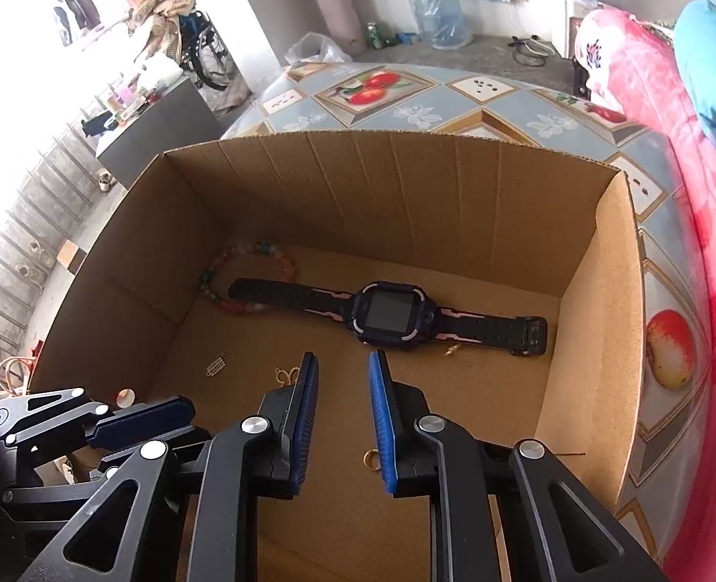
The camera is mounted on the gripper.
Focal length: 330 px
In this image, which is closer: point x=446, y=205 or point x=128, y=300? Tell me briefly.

Point x=446, y=205, I think.

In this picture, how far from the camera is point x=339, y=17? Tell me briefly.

It's 1336 mm away.

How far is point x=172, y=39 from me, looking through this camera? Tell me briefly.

Its depth is about 1170 mm.

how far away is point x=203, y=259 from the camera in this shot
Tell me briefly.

About 275 mm.

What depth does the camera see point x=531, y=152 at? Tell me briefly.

111 mm from the camera.

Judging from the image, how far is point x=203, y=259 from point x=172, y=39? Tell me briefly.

About 1832 mm.

